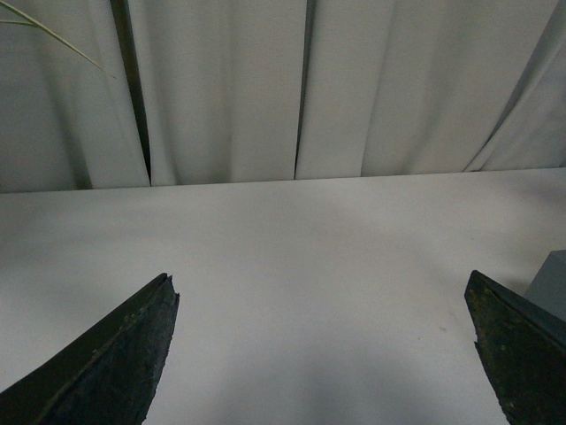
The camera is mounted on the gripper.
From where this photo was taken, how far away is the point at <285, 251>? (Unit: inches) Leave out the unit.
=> 16.6
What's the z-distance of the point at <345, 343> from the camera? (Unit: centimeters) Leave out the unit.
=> 31.8
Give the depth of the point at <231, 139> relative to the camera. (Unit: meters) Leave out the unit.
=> 0.499
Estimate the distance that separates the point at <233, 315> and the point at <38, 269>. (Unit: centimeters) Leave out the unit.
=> 22.3
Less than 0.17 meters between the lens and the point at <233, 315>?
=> no
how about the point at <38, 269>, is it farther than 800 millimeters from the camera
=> no
